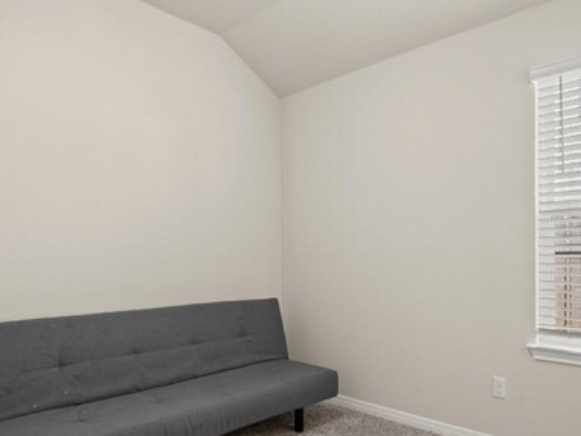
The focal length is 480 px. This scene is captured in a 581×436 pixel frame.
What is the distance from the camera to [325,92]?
144 inches

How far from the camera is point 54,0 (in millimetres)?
2814

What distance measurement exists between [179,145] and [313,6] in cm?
123

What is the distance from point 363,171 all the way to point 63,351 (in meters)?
2.17

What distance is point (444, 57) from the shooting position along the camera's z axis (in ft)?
9.79

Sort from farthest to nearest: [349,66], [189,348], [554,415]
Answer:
[349,66] > [189,348] > [554,415]

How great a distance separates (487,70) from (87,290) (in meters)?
2.61

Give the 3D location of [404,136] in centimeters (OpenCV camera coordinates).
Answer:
(75, -52, 316)

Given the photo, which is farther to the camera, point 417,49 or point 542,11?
point 417,49

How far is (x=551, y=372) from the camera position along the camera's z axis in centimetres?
244

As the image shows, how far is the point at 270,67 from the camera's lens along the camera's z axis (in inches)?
146

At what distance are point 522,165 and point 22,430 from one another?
273cm

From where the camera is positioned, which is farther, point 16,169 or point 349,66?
point 349,66

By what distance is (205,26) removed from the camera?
3.48m

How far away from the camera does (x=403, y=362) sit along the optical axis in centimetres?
309

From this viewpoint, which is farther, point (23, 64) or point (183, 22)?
point (183, 22)

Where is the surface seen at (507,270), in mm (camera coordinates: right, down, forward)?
(1205, 295, 2635)

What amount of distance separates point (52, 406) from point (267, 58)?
2659mm

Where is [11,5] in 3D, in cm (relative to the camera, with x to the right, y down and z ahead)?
(-145, -110, 266)

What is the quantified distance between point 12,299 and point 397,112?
252cm

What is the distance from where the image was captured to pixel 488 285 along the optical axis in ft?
8.89

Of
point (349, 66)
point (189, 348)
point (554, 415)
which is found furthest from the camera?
point (349, 66)

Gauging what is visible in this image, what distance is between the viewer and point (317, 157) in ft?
12.1
